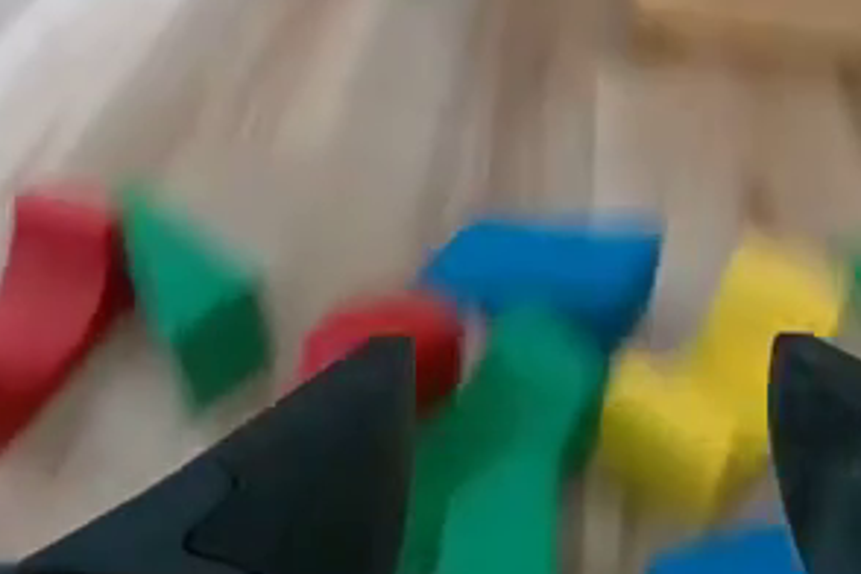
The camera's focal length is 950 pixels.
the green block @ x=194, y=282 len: 5.5 cm
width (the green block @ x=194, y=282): 2.4 cm
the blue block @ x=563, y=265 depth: 24.4 cm
